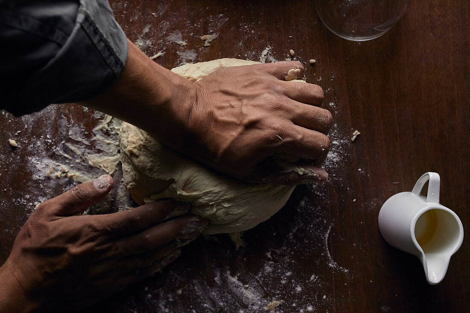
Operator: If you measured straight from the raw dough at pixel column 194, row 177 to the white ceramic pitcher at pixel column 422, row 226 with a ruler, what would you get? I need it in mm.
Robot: ~220 mm
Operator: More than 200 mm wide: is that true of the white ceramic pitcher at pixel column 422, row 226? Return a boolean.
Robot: false
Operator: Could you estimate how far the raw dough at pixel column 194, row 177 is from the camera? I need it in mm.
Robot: ~331 mm
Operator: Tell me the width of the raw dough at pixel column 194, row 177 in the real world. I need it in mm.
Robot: ~156 mm
